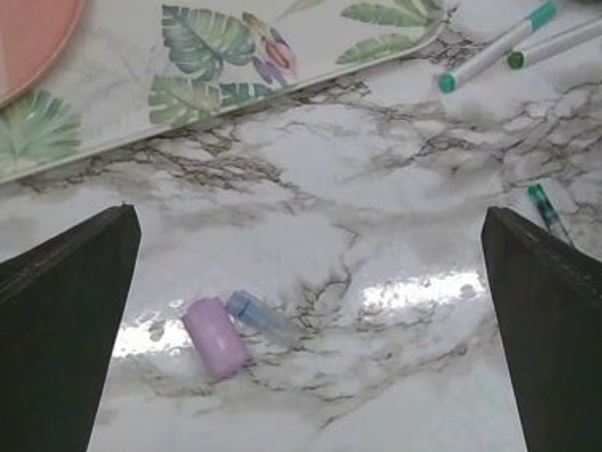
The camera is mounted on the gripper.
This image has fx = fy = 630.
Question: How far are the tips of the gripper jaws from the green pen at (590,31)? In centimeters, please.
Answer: 40.5

